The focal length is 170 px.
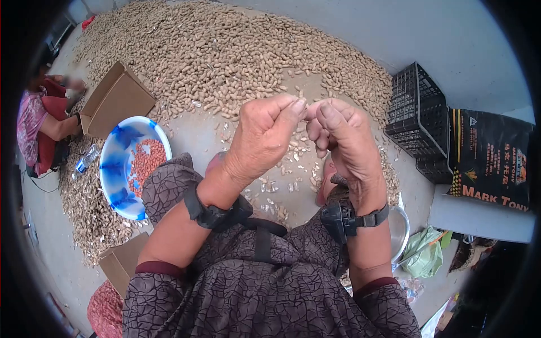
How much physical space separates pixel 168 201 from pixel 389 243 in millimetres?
354

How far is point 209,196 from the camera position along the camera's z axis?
175mm

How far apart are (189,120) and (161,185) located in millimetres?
494

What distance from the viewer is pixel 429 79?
0.560 meters

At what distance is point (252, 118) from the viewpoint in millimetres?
158

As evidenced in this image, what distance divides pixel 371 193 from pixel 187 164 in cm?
38.9

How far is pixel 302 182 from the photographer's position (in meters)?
0.684

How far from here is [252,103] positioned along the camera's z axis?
0.523 feet

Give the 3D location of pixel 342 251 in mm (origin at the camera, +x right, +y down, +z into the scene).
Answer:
(125, 156, 287)

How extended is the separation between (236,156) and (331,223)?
14.9 centimetres

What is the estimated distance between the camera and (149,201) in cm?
19.5

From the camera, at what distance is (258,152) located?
0.164 meters

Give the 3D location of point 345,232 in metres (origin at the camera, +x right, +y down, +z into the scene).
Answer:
(0.096, 0.087, 0.216)

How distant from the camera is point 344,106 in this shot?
0.626 ft

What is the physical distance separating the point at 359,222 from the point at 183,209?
0.755 ft

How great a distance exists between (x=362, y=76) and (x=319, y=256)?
0.865m

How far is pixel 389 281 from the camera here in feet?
0.605

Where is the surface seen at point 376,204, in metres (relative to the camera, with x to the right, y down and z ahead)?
(0.133, 0.047, 0.200)
